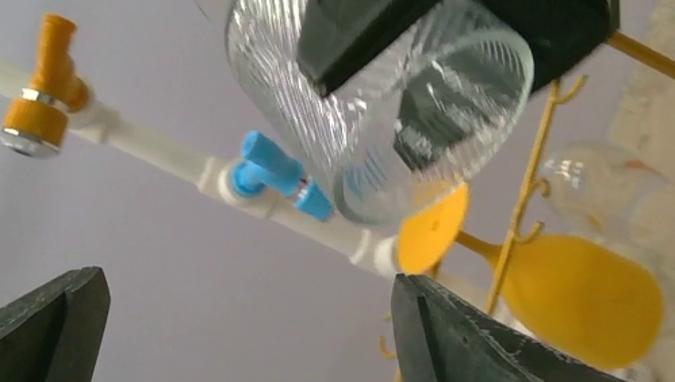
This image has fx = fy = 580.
Question: Between the point at x=267, y=344 and the point at x=437, y=38, which is further from where the shot was taken?
Answer: Farther: the point at x=267, y=344

Question: What's the distance to the point at x=474, y=125 from the camera position?
Answer: That's 156mm.

Question: Length of the straight line joining the point at x=219, y=91 and the point at x=437, y=38?
Answer: The distance is about 569mm.

Question: Camera distance of the point at x=471, y=118?
Answer: Around 155mm.

Question: From where this photo was taken, how far away is the point at x=219, y=91?
Answer: Roughly 685mm from the viewpoint.

Question: So how far away from us is the point at x=514, y=259 in this picture?
Answer: Roughly 407mm from the viewpoint.

